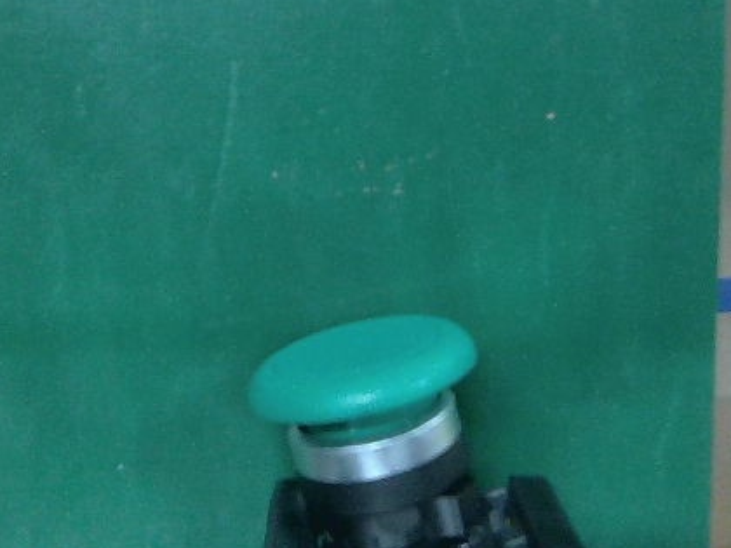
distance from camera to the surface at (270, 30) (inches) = 6
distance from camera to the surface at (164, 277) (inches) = 6
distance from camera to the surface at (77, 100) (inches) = 6
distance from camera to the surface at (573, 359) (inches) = 6
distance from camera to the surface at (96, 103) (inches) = 6
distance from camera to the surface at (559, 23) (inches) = 6
